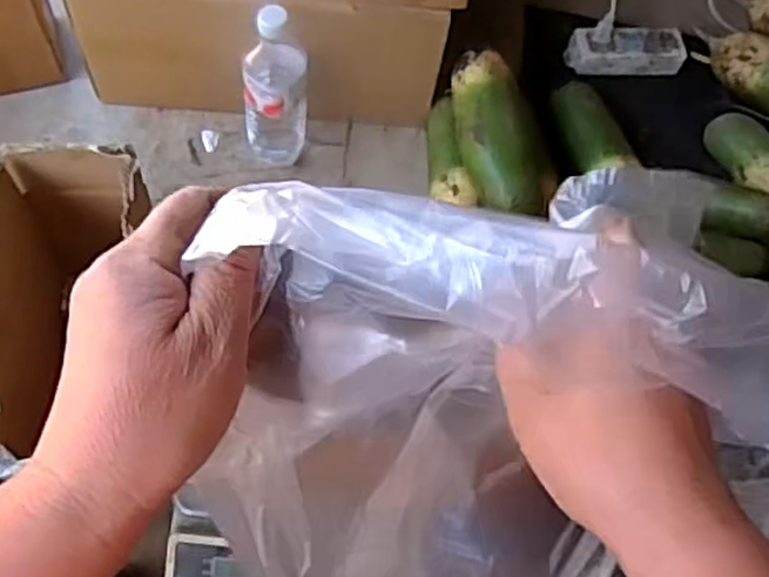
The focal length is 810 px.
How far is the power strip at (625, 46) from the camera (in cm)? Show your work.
Opposite edges: (565, 49), (687, 52)
Physical size ≈ 15.6 cm
Size in pixels = √((687 - 565)² + (52 - 49)²) = 122 px
Distance from the camera = focal length × physical size / size in pixels = 810 × 15.6 / 122 = 103.6 cm
